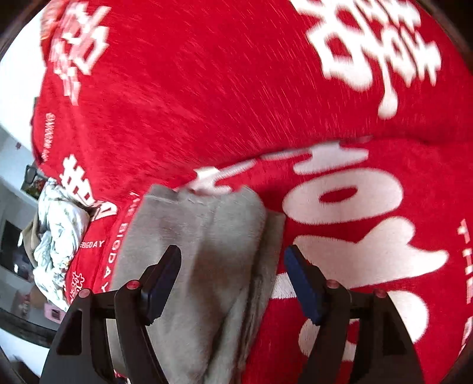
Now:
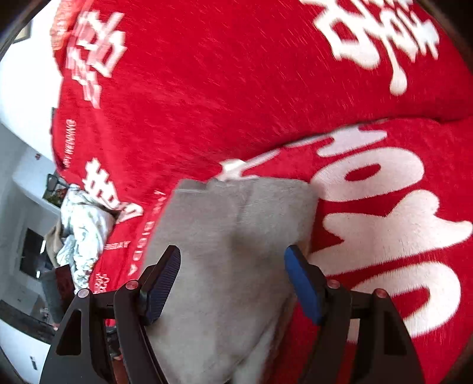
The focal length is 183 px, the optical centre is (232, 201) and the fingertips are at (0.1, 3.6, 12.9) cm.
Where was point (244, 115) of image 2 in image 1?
[220, 128]
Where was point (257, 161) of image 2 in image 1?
[231, 171]
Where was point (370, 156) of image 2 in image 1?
[348, 177]
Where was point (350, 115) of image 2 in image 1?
[332, 133]
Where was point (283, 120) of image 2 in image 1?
[260, 135]
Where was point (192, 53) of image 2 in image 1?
[173, 58]
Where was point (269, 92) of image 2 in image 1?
[249, 106]
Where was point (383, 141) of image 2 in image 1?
[364, 162]
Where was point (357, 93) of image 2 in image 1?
[342, 114]
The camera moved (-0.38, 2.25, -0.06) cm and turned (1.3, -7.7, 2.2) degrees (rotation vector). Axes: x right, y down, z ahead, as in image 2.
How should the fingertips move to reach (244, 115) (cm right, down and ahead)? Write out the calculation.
In image 1: (220, 128)
Lens distortion: too large to triangulate
Estimated depth: about 19.9 cm
Right of the camera: about 1.5 cm
Down from the camera: about -10.2 cm
From the fingertips = (right, down, depth) - fingertips = (1.5, -10.2, 19.9) - (0.1, 3.6, 12.9) = (1.4, -13.8, 7.0) cm
Is that point where the fingertips would close? no
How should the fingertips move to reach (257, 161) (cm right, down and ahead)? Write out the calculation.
In image 1: (231, 171)
Lens distortion: small
Without the rotation = (231, 171) rotated by (-1.3, 7.7, -2.2) degrees = (255, 175)
Disparity in y = 175 - 161 = 14 px
Pixels from centre = 175 - 201 = -26 px
Depth = (focal length * move down - pixels from centre * move ahead) / disparity = (183 * 2.25 - (-26) * (-0.06)) / 14 = (411.75 - 1.56) / 14 = 410.19 / 14 = 29.3 cm
Right of the camera: about 4.1 cm
Down from the camera: about -6.6 cm
From the fingertips = (right, down, depth) - fingertips = (4.1, -6.6, 29.3) - (0.1, 3.6, 12.9) = (4.0, -10.2, 16.4) cm
Is that point where the fingertips would close? no
